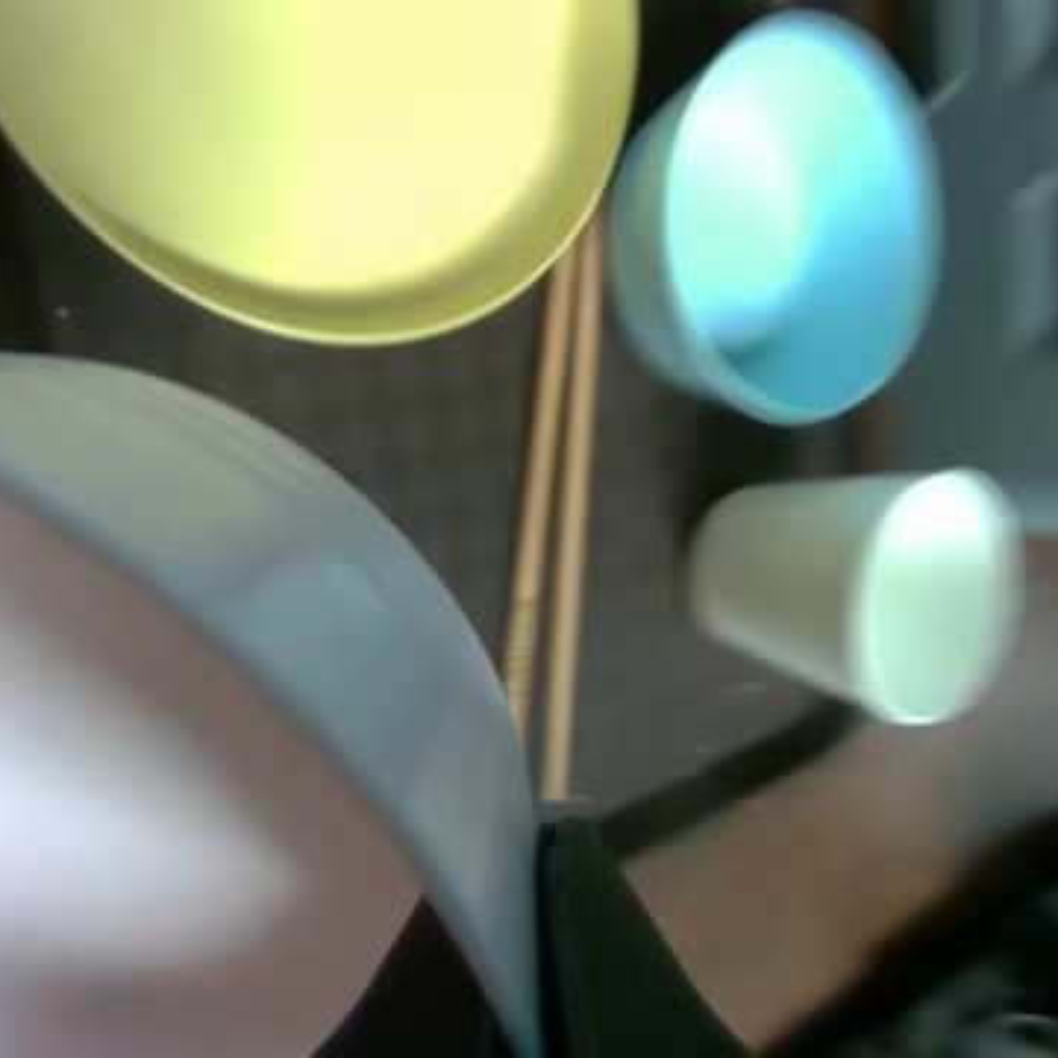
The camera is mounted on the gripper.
Input: would the white cup at pixel 856,574 be more than 0.1 meters across
(yes/no)
Output: No.
Input: Guess the length of the white cup at pixel 856,574. (in m)
Output: ~0.104 meters.
Input: distance the white cup at pixel 856,574 and the light blue bowl at pixel 774,260
(in m)
Output: ~0.134 meters.
